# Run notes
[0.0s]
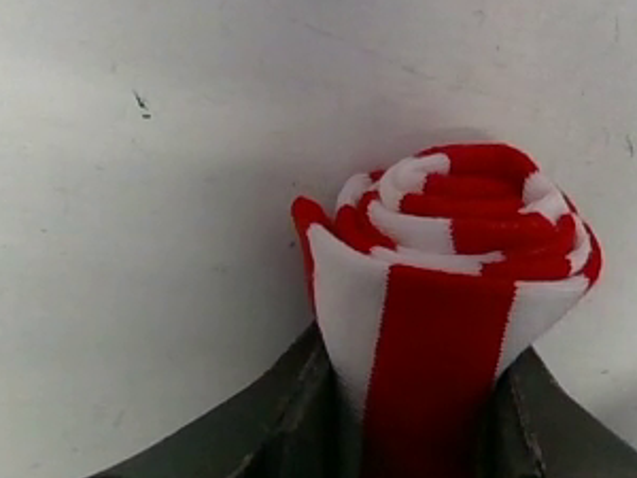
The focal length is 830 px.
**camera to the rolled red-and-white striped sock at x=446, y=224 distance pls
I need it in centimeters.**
11.2 centimetres

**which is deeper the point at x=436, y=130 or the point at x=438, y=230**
the point at x=436, y=130

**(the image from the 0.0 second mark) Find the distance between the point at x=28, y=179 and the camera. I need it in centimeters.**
12.8 centimetres

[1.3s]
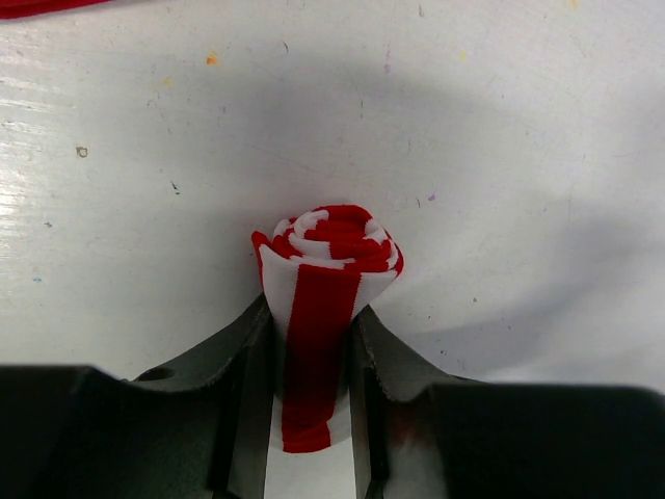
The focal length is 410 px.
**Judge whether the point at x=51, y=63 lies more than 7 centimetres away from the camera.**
yes

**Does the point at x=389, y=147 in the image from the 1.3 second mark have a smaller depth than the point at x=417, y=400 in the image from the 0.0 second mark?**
no

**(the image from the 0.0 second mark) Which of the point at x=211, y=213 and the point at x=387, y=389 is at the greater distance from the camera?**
the point at x=211, y=213

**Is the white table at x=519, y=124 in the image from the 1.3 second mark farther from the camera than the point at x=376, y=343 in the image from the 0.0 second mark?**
yes

